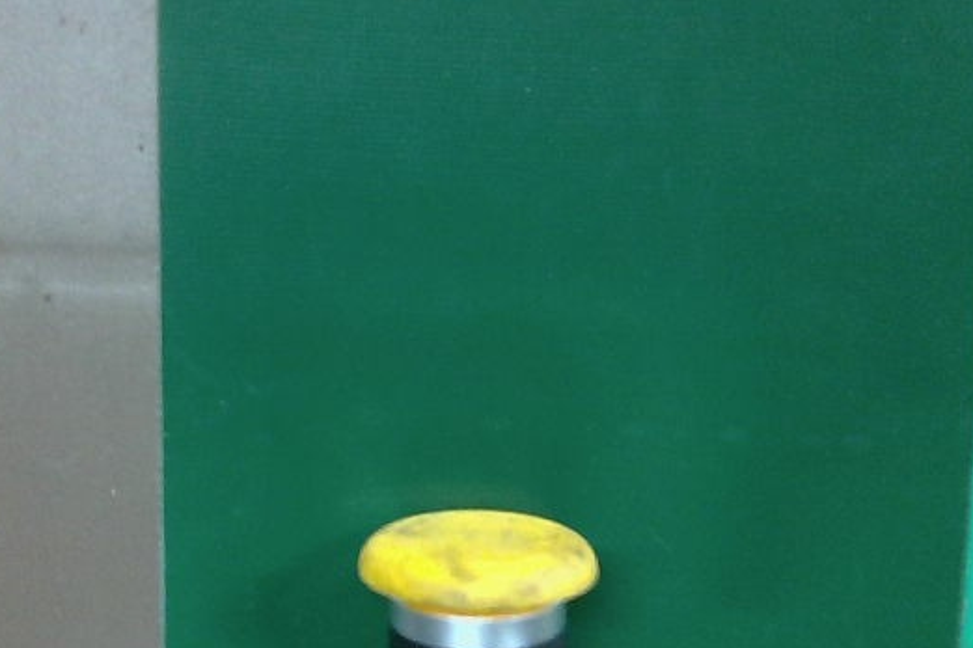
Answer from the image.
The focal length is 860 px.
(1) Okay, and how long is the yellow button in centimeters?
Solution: 4.2 centimetres
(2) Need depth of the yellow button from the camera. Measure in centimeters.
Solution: 14.4 centimetres
